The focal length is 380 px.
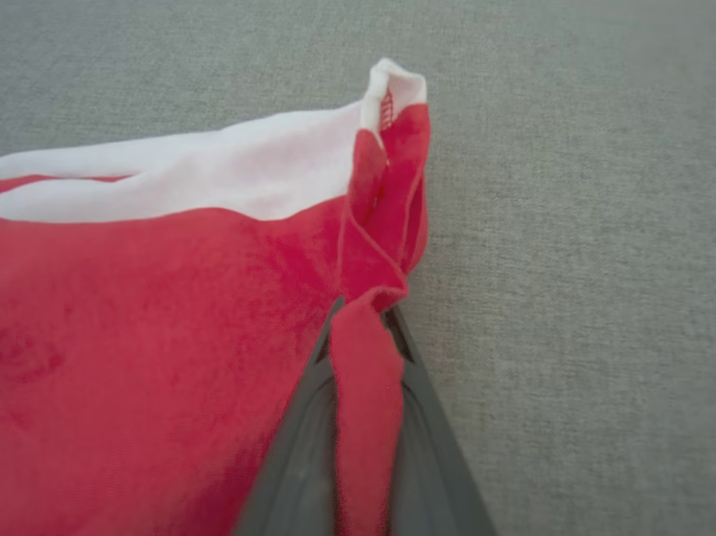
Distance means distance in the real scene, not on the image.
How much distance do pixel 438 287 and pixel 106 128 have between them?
14.4 centimetres

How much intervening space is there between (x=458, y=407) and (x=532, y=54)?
15.5 cm

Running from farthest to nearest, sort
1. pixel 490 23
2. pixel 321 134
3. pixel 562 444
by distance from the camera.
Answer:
pixel 490 23 > pixel 321 134 > pixel 562 444

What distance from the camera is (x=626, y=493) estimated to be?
0.09 m

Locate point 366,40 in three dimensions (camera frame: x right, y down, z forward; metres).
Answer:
(0.004, -0.101, 0.172)

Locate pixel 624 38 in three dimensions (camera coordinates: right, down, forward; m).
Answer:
(0.123, -0.107, 0.170)

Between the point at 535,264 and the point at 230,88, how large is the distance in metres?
0.14

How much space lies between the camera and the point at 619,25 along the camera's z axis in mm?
175

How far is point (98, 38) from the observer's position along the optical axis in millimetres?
186

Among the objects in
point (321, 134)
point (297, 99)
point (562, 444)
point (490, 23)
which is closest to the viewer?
point (562, 444)

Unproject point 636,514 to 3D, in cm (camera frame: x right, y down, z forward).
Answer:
(7.4, 6.6, 8.9)

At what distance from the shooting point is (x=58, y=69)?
176 mm

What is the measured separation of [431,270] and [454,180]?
37mm

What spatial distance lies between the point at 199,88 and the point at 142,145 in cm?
3.8

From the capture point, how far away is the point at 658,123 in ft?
0.47

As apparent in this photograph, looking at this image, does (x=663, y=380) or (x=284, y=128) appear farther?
(x=284, y=128)

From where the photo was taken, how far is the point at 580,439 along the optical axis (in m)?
0.10

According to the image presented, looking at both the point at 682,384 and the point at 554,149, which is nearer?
the point at 682,384

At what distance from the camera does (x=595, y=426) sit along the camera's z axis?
98 millimetres

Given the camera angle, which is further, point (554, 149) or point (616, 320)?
point (554, 149)

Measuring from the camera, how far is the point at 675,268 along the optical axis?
116 millimetres

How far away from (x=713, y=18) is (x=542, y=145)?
0.14 metres

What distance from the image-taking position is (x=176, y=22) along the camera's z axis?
18.8 centimetres
